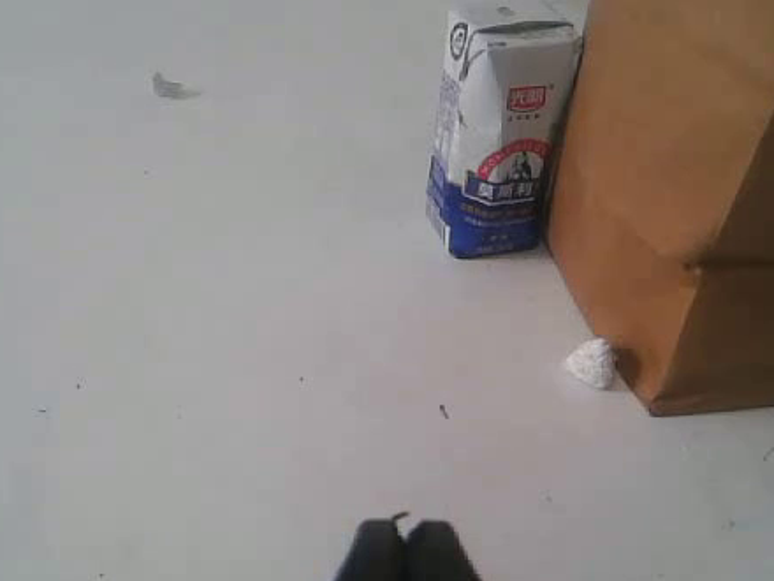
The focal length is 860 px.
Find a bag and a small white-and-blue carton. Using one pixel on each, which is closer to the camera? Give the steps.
Bag: at (752, 182), depth ≈ 27.1 cm
Small white-and-blue carton: at (502, 136), depth ≈ 35.1 cm
Compare the depths: 27.1 < 35.1
Answer: bag
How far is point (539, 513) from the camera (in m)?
0.293
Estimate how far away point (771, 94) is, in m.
0.252
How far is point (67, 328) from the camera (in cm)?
34.2
